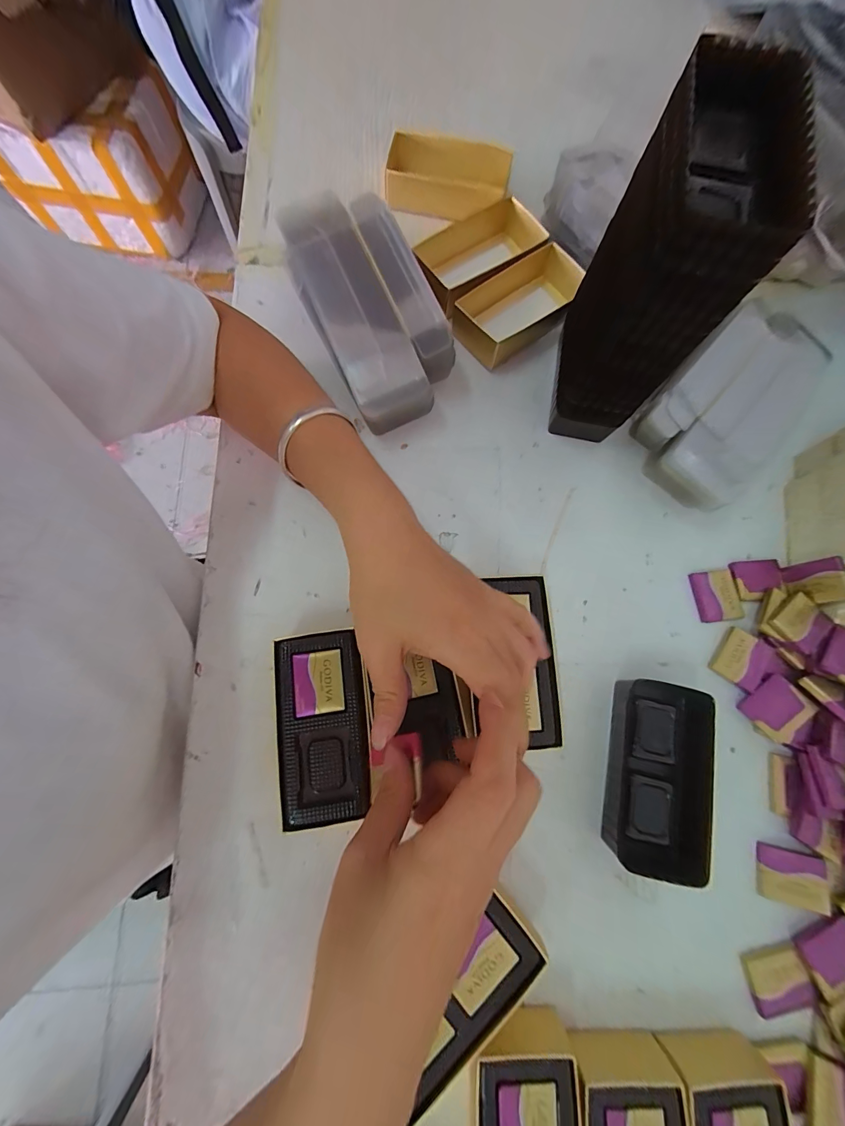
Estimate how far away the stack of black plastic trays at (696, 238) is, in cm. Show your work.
Endpoints: (791, 50), (601, 441)
Real size ≈ 29.4 cm
Apparent size = √((791 - 601)² + (441 - 50)²) = 435 px
Focal length ≈ 380 px
Distance from the camera = focal length × real size / apparent size = 380 × 29.4 / 435 = 25.7 cm
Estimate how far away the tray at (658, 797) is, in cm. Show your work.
Endpoints: (663, 682), (654, 880)
Real size ≈ 13.6 cm
Apparent size = √((663 - 654)² + (880 - 682)²) = 198 px
Distance from the camera = focal length × real size / apparent size = 380 × 13.6 / 198 = 26.1 cm
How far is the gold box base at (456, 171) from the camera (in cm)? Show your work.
Endpoints: (384, 176), (510, 176)
Real size ≈ 12.6 cm
Apparent size = 510 - 384 = 126 px
Distance from the camera = focal length × real size / apparent size = 380 × 12.6 / 126 = 38.0 cm
